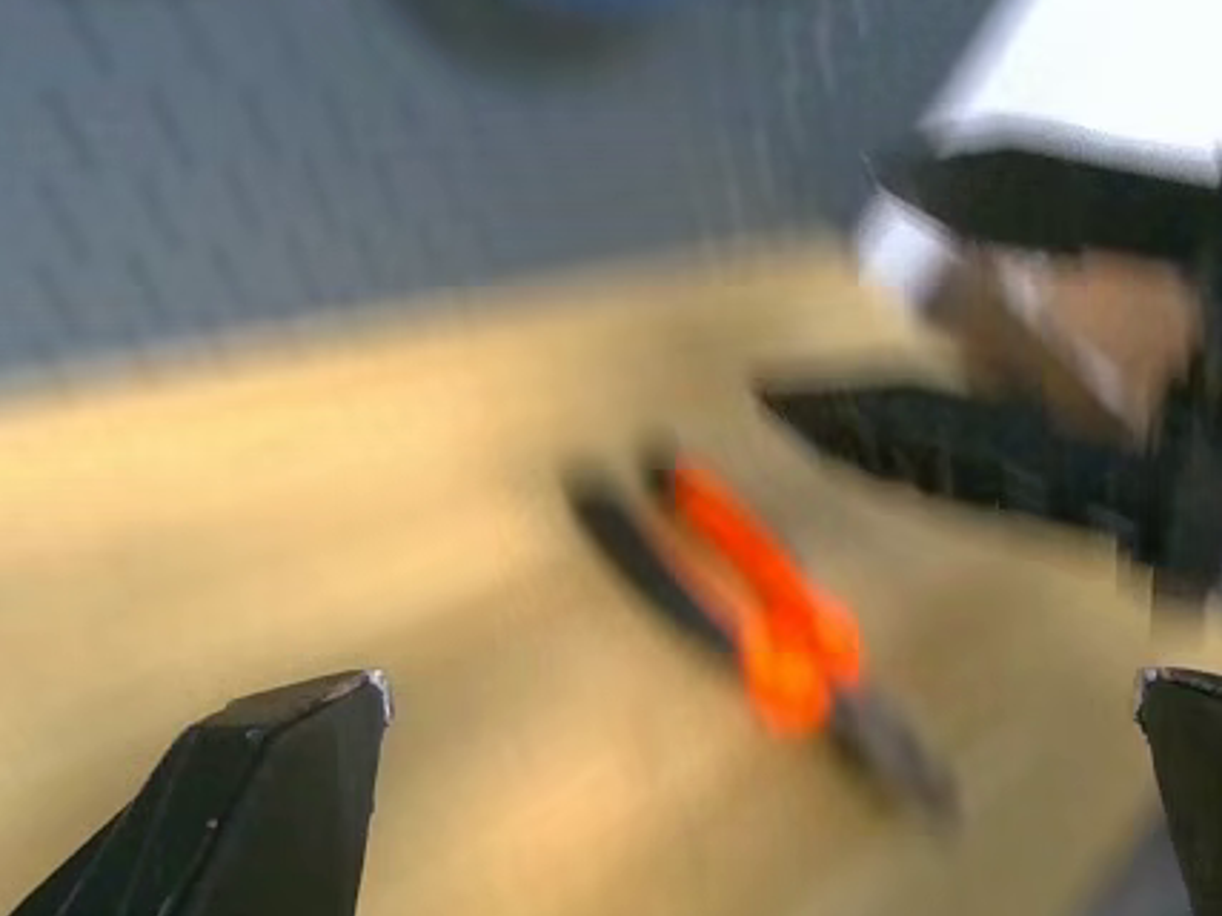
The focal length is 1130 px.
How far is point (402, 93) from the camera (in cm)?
28.8
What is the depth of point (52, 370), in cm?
28.0
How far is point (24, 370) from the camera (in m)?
0.274
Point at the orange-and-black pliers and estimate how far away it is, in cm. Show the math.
Position in the image: (785, 634)
Opposite edges: (664, 518), (950, 815)
Size in the image = √((950 - 664)² + (815 - 518)²) = 412 px
Real size ≈ 13.5 cm
Distance from the camera = focal length · real size / size in the image = 1130 · 13.5 / 412 = 37.0 cm
